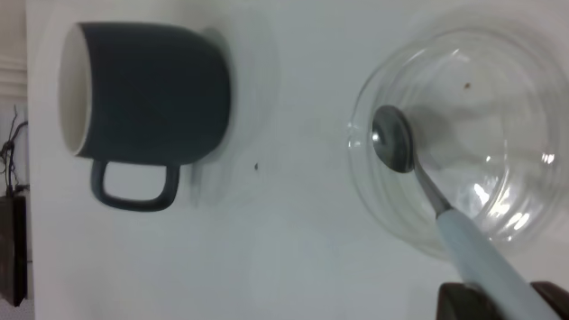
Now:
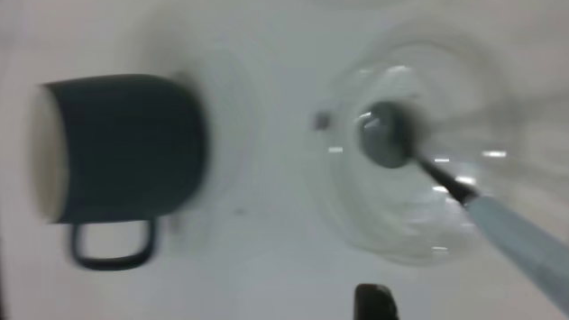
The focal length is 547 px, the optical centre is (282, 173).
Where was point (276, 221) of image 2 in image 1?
[288, 176]
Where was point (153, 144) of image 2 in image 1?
[178, 93]
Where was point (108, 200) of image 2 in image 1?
[131, 142]
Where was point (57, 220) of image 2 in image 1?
[82, 156]
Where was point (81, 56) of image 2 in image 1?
[118, 7]
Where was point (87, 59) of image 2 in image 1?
[124, 10]
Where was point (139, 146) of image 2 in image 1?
[164, 93]
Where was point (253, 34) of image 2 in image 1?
out of view
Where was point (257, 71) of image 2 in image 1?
[284, 29]
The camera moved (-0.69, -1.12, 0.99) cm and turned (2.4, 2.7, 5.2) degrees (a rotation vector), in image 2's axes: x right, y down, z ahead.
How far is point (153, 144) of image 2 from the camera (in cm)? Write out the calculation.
In image 1: (178, 93)
Lens distortion: small
Without the rotation = (178, 93) rotated by (-2.4, -2.7, -5.2) degrees = (146, 126)
Disparity in y = 126 - 144 = -18 px
Pixels from centre = 126 - 173 = -47 px
Depth = (focal length · move down - pixels from centre · move ahead) / disparity = (547 · (-1.12) - (-47) · 0.99) / (-18) = (-612.64 - (-46.53)) / (-18) = -566.11 / (-18) = 31.5 cm
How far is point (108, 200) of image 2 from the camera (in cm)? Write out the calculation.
In image 1: (131, 142)
Lens distortion: small
Without the rotation = (131, 142) rotated by (-2.4, -2.7, -5.2) degrees = (102, 180)
Disparity in y = 180 - 200 = -20 px
Pixels from centre = 180 - 173 = 7 px
Depth = (focal length · move down - pixels from centre · move ahead) / disparity = (547 · (-1.12) - 7 · 0.99) / (-20) = (-612.64 - 6.93) / (-20) = -619.57 / (-20) = 31.0 cm
